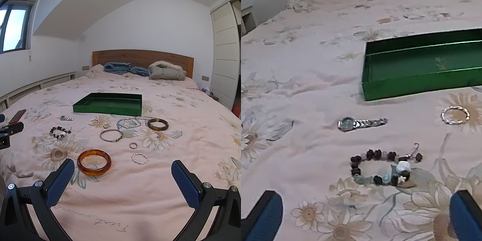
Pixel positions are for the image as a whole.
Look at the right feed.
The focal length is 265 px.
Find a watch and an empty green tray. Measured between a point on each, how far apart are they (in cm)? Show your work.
Watch: at (361, 123), depth ~ 39.2 cm
Empty green tray: at (443, 86), depth ~ 41.4 cm
Offset across the image ~ 14.4 cm
Depth offset = 41.4 - 39.2 = 2.2 cm
Straight-line distance = sqrt(offset across the image**2 + depth offset**2) = sqrt(14.4**2 + 2.2**2) = 14.6 cm
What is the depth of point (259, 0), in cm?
198.4
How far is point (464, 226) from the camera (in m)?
0.097
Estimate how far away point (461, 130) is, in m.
0.333
